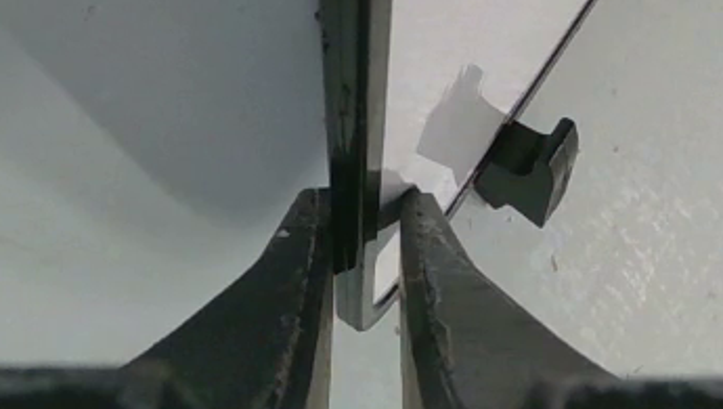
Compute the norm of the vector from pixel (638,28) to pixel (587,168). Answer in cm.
4.8
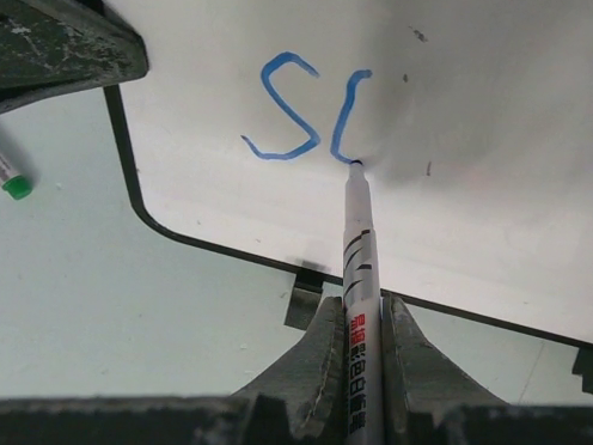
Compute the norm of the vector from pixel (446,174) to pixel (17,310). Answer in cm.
21.9
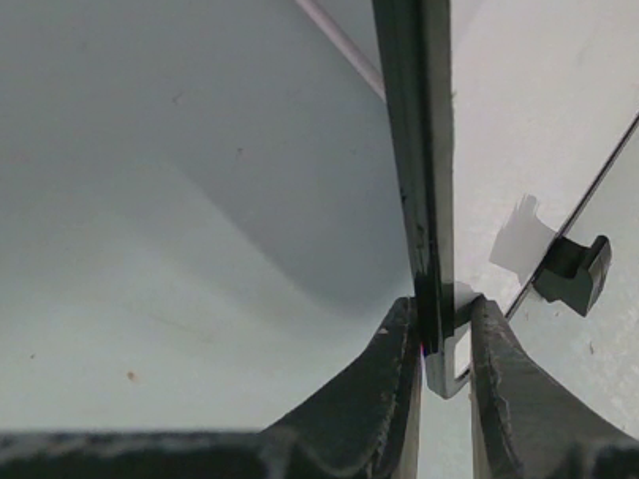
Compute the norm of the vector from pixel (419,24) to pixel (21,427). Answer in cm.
14.2
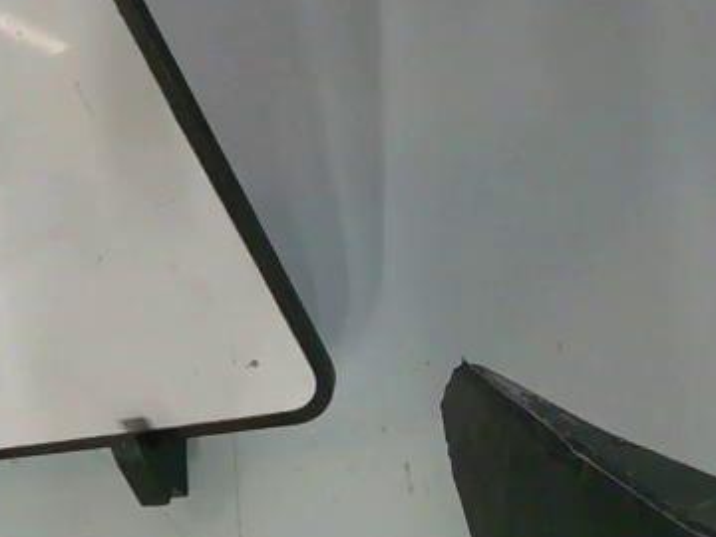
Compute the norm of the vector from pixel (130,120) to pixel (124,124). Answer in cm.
0.2
